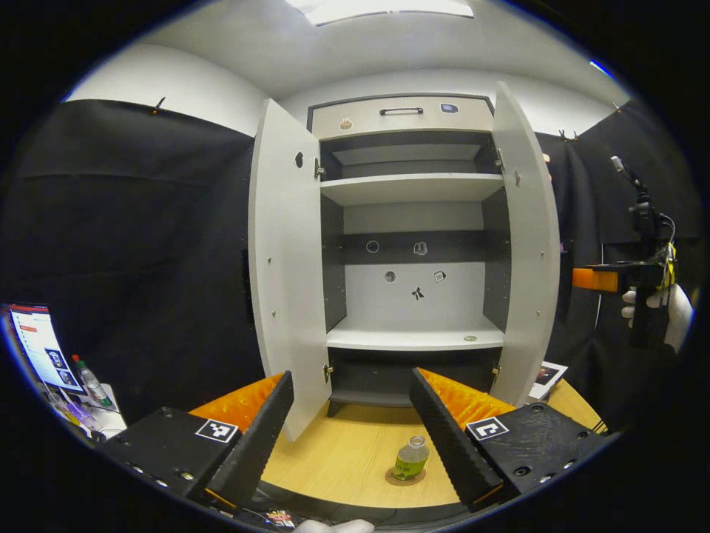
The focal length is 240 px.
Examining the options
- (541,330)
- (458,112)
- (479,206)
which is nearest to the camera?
(541,330)

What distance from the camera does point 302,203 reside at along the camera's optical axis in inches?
18.13

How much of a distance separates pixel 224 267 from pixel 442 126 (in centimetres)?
99.6

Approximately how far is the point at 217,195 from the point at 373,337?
899mm

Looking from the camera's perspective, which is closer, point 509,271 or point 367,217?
point 509,271

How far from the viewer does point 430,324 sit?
67.6cm

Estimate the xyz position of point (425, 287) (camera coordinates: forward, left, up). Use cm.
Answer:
(75.9, -23.1, -7.8)

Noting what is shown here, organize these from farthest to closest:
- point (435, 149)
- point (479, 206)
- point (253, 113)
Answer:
point (253, 113), point (479, 206), point (435, 149)

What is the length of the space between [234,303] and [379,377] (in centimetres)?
72.4

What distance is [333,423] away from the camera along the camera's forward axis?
1.874 feet

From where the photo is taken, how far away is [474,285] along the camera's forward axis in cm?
72.2

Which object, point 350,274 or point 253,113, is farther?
point 253,113

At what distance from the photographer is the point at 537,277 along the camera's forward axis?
13.28 inches

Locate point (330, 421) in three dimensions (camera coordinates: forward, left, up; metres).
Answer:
(0.579, 0.074, -0.530)

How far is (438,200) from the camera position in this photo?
2.316 feet

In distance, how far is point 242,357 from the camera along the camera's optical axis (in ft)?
3.265

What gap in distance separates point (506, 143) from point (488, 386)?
69.2 cm

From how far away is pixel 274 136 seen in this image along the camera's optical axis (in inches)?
13.44

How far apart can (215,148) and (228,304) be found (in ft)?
2.648

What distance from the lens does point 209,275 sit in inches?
34.44

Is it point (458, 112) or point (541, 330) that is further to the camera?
point (458, 112)

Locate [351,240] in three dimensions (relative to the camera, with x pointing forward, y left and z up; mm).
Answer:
(794, 11, 99)

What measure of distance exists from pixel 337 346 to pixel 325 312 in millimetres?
109
